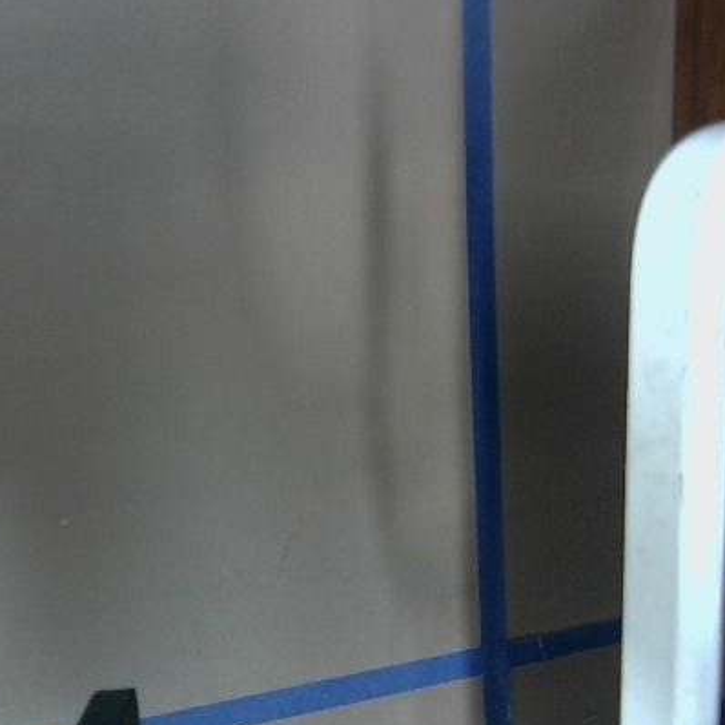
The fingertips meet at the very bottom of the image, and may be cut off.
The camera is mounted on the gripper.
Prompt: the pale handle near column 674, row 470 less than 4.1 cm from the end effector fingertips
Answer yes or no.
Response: No.

